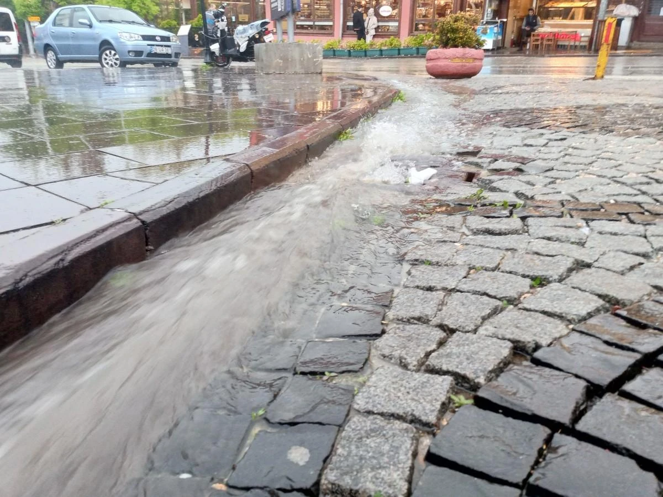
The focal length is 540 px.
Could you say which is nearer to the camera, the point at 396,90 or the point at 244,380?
the point at 244,380

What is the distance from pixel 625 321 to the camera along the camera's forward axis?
2014mm

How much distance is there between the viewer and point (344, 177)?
4.23 m

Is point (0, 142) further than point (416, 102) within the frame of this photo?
No

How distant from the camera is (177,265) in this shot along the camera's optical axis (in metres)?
2.67

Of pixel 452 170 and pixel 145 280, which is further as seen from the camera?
pixel 452 170

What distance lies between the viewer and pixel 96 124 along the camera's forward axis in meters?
5.05

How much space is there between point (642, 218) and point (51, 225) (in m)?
3.10

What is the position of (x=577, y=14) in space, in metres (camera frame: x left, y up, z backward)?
(-10.43, 9.91, -23.06)

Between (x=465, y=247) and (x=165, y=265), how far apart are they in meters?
1.51

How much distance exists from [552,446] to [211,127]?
4.32 metres

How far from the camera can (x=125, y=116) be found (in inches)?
219

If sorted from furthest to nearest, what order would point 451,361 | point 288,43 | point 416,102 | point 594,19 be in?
point 594,19, point 288,43, point 416,102, point 451,361

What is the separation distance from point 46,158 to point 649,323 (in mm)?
3643

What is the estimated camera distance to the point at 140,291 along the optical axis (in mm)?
2426

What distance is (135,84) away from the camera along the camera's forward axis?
30.3 ft

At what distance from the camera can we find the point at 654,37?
2152cm

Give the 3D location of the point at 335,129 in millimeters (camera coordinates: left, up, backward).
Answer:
(-40, 1148, -5250)

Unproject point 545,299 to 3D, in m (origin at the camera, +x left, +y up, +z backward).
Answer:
(-0.86, -0.21, -2.20)

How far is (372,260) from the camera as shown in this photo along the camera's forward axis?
2.74 m

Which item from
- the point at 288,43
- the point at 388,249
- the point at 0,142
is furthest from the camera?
the point at 288,43

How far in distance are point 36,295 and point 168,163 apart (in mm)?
1728

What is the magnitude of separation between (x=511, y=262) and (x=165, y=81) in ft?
29.8
